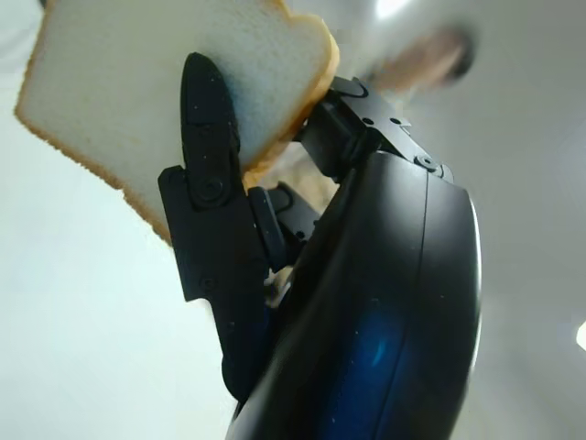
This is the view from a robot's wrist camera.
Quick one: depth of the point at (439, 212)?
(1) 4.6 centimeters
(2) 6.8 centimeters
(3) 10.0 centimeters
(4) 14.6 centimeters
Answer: (2) 6.8 centimeters
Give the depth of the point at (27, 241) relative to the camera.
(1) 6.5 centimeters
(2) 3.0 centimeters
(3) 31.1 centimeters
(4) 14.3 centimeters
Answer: (3) 31.1 centimeters
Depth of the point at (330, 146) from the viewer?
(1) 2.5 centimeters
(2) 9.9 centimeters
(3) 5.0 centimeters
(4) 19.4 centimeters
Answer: (2) 9.9 centimeters
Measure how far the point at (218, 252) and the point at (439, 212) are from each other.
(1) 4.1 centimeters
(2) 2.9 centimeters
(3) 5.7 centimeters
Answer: (3) 5.7 centimeters
